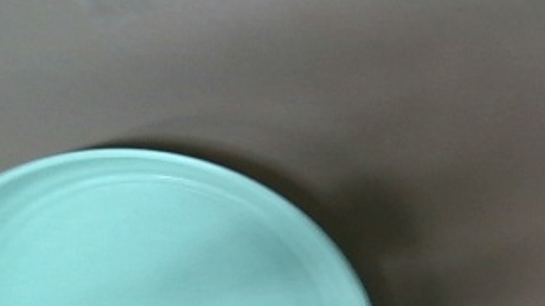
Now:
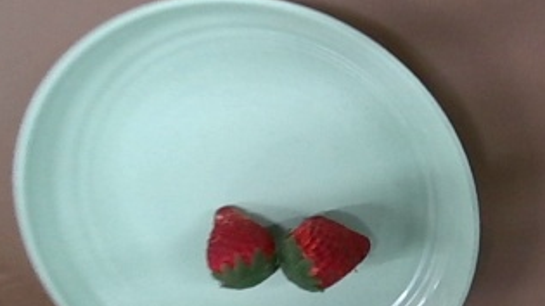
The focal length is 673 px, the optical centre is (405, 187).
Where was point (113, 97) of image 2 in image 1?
out of view
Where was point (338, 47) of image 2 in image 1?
[216, 182]
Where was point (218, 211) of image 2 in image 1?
out of view
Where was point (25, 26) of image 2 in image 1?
out of view
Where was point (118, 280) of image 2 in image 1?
out of view
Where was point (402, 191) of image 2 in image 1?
out of view
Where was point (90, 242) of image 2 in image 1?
out of view
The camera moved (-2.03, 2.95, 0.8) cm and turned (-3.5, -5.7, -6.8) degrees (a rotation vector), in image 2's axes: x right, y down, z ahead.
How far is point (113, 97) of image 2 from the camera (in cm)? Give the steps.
Match in image 1: out of view, so can't triangulate
Estimated depth ≈ 28.5 cm
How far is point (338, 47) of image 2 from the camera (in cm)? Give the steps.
Match in image 1: (216, 182)
Lens distortion: small
With the camera's turn undone = (216, 182) rotated by (3.5, 5.7, 6.8) degrees = (290, 123)
Disparity in y = 123 - 47 = 76 px
Pixels from centre = 123 - 187 = -64 px
Depth = (focal length × move down - pixels from centre × move ahead) / disparity = (673 × 2.95 - (-64) × 0.8) / 76 = (1985.35 - (-51.2)) / 76 = 2036.55 / 76 = 26.8 cm
